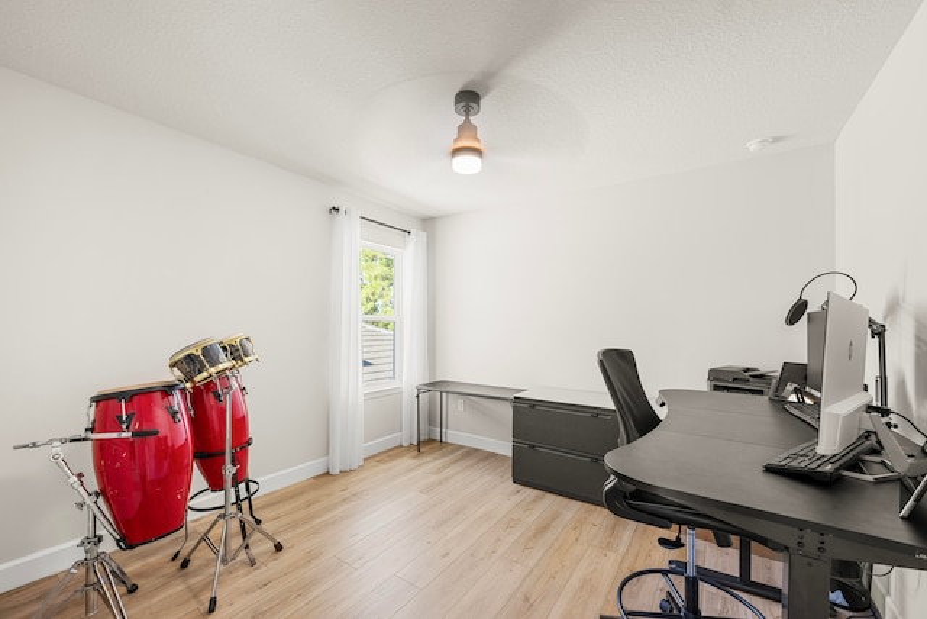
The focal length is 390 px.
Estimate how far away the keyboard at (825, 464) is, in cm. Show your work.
Edges: (763, 467), (877, 448)
True span ~ 31.2 cm
Span in the image = sqrt((877 - 763)**2 + (467 - 448)**2) = 116 px
Depth = focal length * true span / span in the image = 390 * 31.2 / 116 = 104.9 cm
